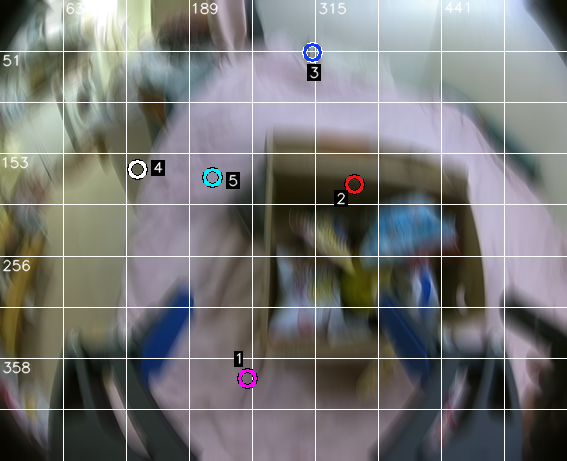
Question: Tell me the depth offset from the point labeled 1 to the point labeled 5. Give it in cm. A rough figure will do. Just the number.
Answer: 18

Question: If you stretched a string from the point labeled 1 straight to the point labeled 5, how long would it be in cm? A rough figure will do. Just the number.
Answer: 33

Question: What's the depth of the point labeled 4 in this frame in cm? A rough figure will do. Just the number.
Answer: 69

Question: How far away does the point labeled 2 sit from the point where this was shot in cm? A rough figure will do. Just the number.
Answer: 24

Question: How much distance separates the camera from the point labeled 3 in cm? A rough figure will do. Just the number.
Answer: 111

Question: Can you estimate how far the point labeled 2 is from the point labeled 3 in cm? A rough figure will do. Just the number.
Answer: 143

